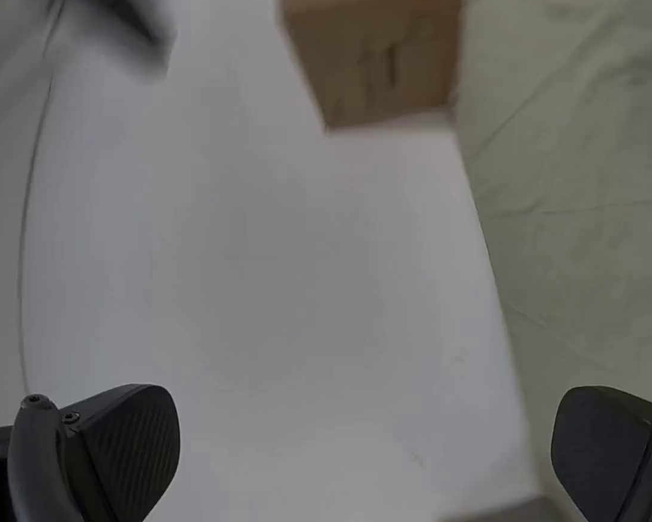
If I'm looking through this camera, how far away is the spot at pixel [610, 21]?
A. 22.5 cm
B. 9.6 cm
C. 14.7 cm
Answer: A
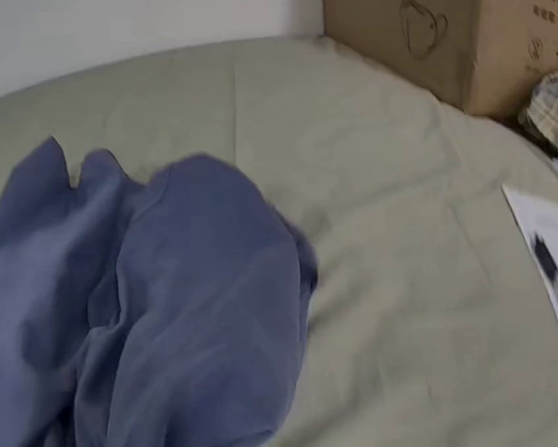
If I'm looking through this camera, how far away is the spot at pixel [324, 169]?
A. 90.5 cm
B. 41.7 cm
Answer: B
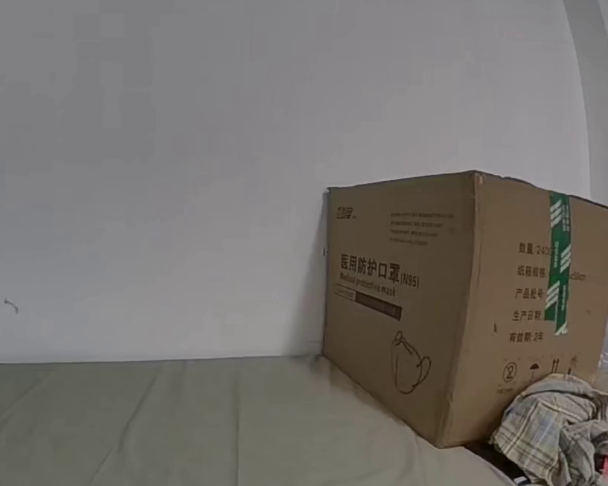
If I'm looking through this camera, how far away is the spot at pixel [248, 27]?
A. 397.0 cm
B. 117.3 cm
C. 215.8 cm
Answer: B
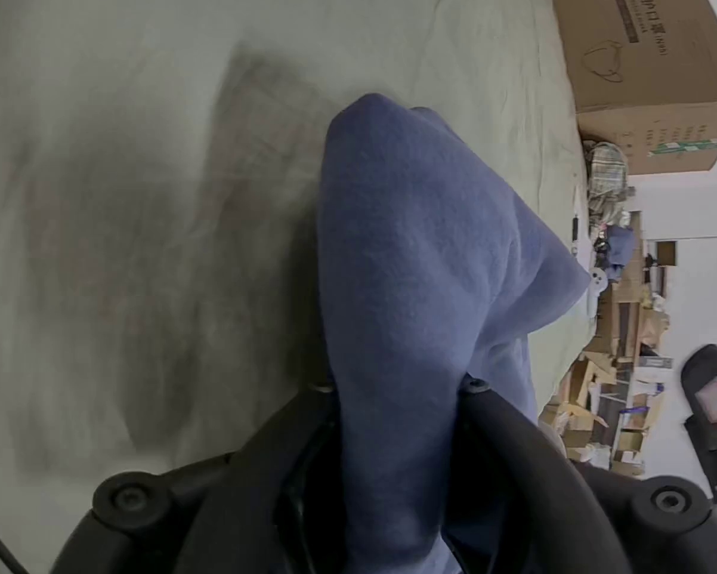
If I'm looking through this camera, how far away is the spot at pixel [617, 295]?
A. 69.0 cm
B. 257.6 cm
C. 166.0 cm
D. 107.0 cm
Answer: D
